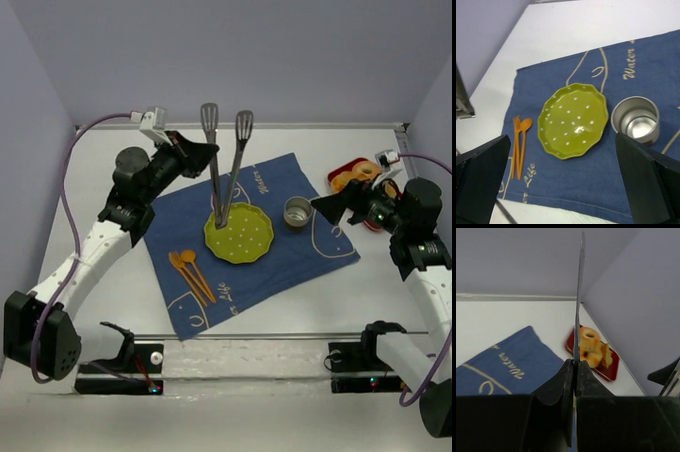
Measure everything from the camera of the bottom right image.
The red tray near (613, 371) lies at roughly 28.0 in from the camera.
Along the camera's viewing axis, pixel (671, 331) is 27.4 in out.
Depth-wise, pixel (646, 241) exceeds pixel (548, 347) by 4.5 in.
The segment joining the red tray near (613, 371) and pixel (671, 331) has a length of 11.2 in.
